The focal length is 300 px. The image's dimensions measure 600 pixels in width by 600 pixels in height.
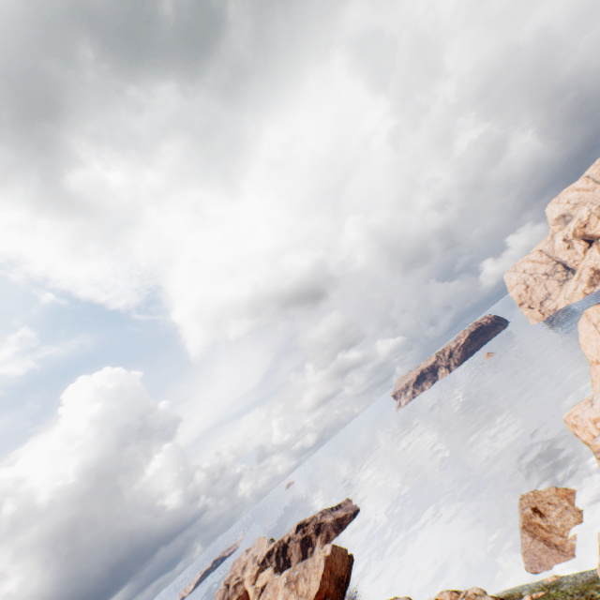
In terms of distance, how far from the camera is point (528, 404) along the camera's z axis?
78.8 meters

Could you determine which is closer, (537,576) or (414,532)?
(537,576)

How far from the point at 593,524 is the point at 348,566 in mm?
52019

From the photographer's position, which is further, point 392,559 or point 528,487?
point 392,559

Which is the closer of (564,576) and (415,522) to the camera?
(564,576)

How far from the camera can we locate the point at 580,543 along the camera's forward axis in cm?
3656

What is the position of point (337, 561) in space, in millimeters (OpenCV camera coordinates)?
(8503, 58474, 67188)

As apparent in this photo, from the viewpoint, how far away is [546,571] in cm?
3666

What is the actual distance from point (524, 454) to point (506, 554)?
970 inches

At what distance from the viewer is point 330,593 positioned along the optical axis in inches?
2393

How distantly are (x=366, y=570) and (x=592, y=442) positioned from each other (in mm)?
71412

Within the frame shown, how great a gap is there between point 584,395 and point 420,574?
49.4 metres

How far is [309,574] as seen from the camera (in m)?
68.2

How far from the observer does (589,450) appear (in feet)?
160

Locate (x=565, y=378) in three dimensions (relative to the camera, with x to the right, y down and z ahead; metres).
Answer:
(67.61, 19.91, 76.31)

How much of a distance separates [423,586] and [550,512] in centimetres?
2390

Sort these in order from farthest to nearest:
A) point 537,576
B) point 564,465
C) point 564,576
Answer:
point 564,465 → point 537,576 → point 564,576

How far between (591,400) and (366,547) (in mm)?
79833

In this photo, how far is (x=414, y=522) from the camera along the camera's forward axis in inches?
2709

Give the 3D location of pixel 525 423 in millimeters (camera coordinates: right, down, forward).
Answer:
(53690, 29356, 71438)

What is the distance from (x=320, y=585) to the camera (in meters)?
60.8

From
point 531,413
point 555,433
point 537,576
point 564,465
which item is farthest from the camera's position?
point 531,413

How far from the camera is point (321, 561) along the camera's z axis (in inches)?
2682
